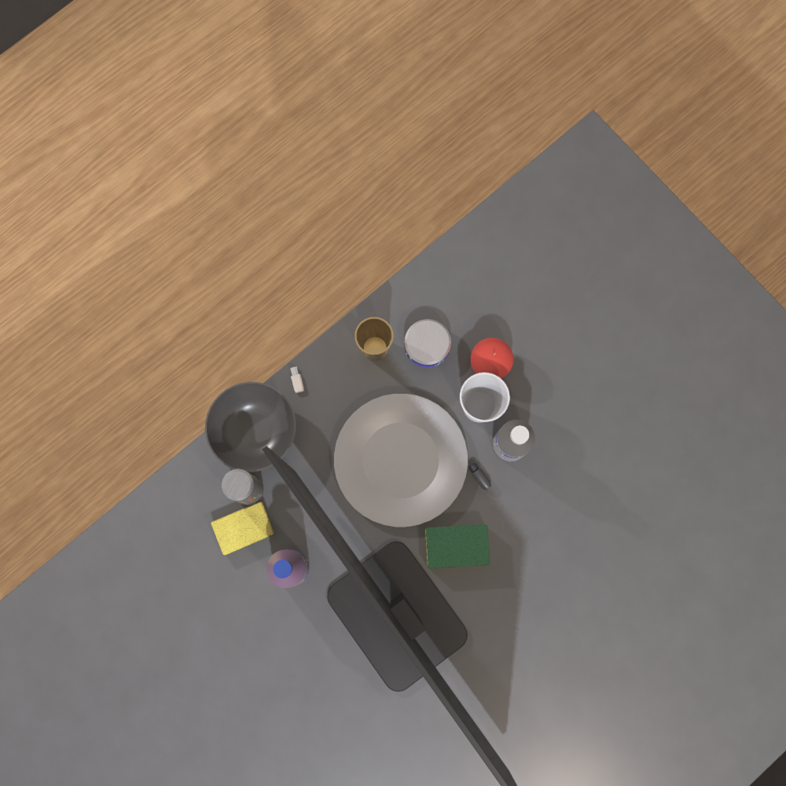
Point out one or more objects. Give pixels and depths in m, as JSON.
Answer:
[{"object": "bottle", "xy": [513, 441], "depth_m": 1.558}, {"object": "can", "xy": [242, 486], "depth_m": 1.551}]

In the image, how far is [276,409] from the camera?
66.68 inches

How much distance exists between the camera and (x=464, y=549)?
1630mm

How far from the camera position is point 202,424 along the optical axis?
2.623 m

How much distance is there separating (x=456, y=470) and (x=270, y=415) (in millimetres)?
352

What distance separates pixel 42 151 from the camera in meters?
2.764

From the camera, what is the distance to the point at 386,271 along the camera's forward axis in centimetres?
270.0

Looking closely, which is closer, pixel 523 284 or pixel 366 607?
pixel 366 607

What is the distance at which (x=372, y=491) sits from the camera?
5.501ft

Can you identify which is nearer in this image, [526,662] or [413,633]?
[413,633]

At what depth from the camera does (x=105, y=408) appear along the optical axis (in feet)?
8.630

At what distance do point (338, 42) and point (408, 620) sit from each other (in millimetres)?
2023

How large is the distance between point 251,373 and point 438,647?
1.233m

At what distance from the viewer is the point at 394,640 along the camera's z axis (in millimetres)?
1628

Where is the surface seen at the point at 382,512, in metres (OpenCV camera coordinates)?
(-0.019, 0.212, 1.664)

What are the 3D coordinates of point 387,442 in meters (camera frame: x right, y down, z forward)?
(-0.011, 0.089, 1.695)

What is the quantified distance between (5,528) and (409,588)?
143.9cm

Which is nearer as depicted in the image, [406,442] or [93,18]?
[406,442]
